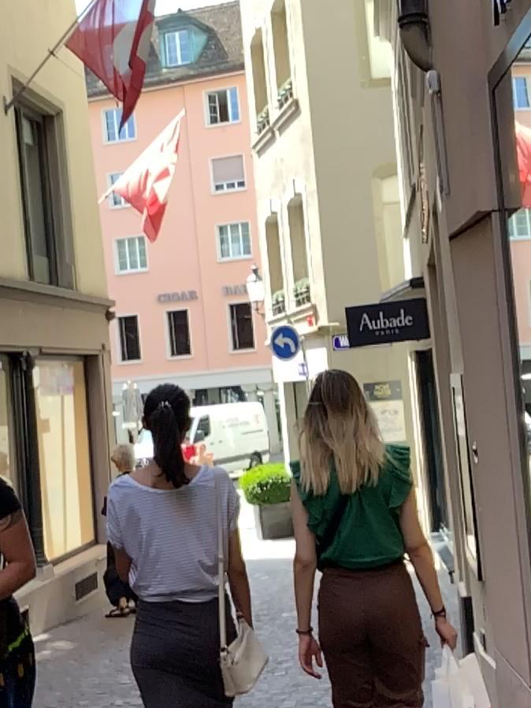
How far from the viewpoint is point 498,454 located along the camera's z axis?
15.0 ft

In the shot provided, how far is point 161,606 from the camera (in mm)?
3963

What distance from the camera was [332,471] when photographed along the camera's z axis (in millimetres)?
4055

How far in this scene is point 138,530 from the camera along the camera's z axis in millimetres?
3994

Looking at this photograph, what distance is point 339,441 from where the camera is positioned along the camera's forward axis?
4052 millimetres

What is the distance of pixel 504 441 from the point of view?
179 inches

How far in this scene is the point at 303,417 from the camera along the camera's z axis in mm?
4152

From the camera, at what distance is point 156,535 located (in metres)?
3.97
